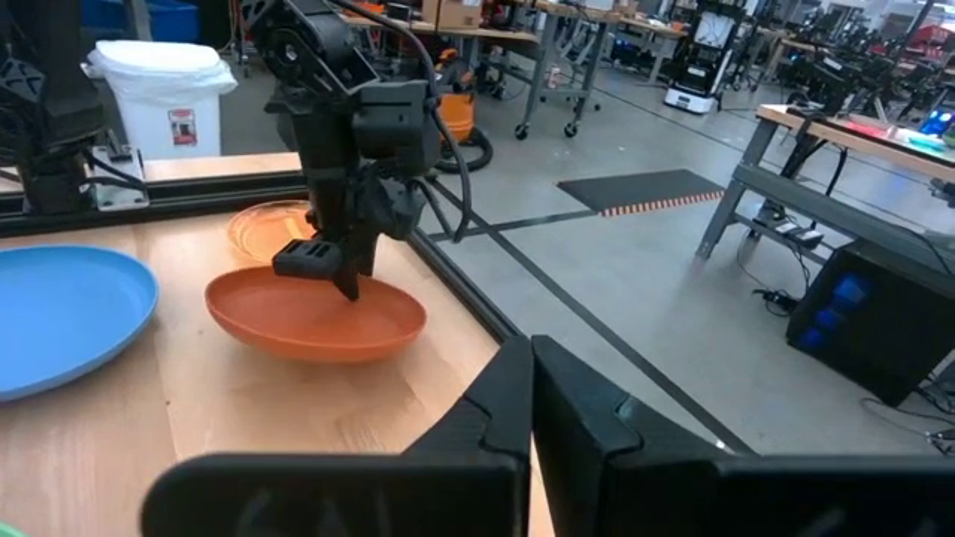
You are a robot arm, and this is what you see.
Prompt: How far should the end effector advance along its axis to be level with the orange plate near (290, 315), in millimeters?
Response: Roughly 317 millimetres.

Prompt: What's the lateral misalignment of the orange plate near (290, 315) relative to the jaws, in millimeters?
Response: Close to 191 millimetres left.

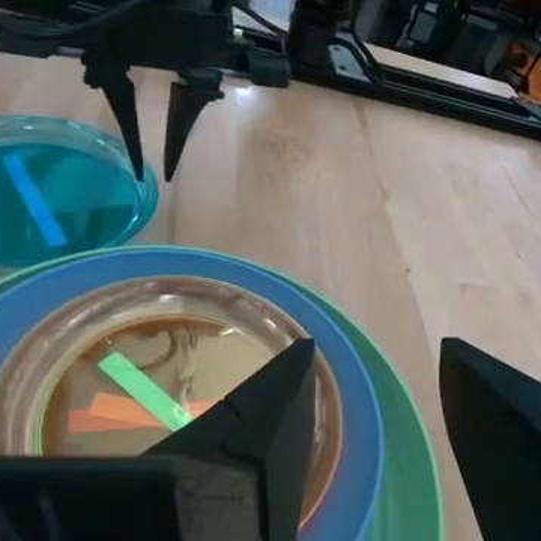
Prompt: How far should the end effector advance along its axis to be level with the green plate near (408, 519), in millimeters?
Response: Roughly 74 millimetres.

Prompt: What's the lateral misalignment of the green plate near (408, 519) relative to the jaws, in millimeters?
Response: Close to 27 millimetres right.

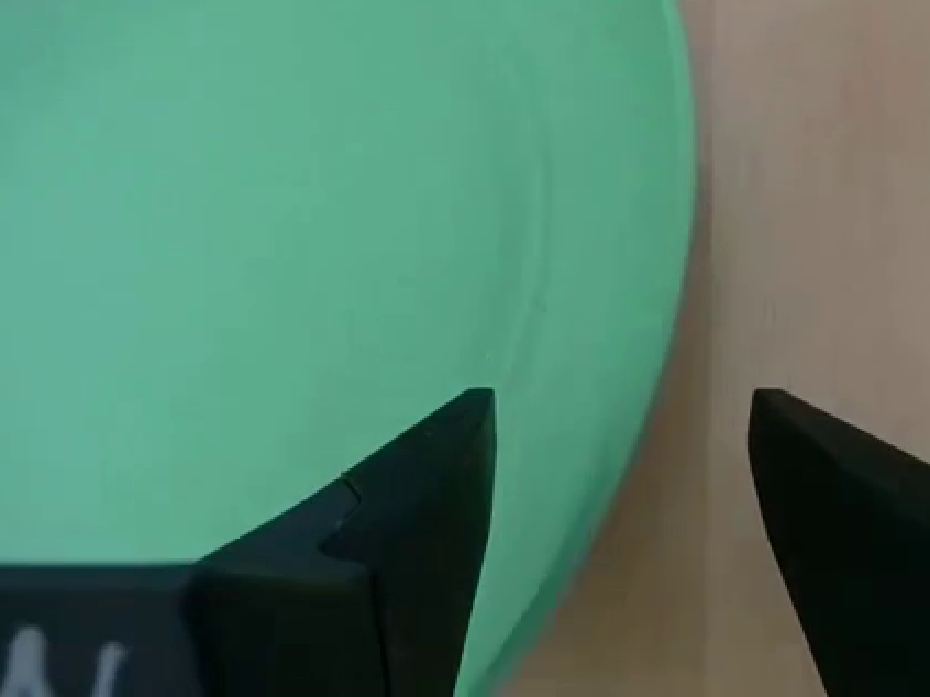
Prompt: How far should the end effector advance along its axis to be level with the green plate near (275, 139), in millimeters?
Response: Roughly 67 millimetres.

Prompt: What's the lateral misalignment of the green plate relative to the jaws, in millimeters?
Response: Close to 75 millimetres left.

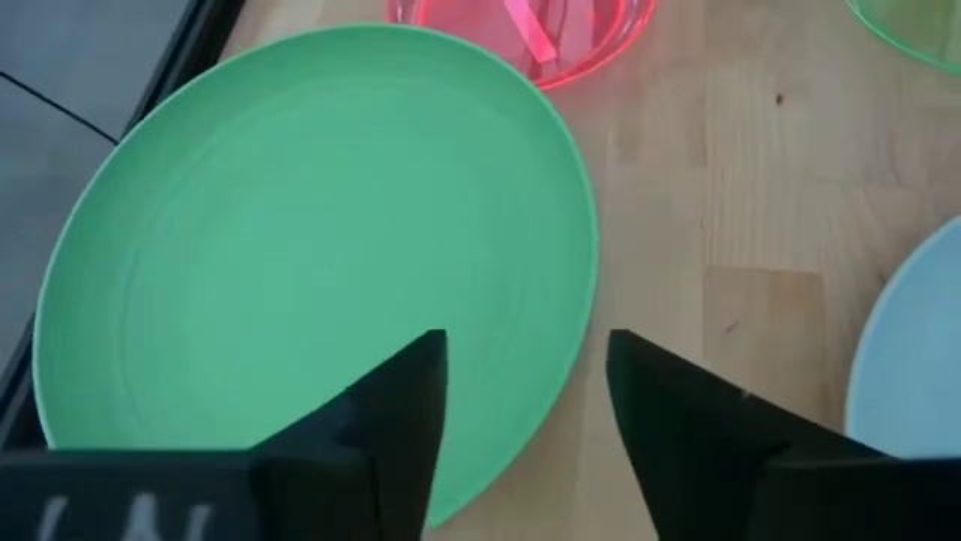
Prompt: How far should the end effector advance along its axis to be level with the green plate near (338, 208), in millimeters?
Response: Roughly 143 millimetres.

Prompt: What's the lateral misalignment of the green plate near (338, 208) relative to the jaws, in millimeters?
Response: Close to 84 millimetres left.

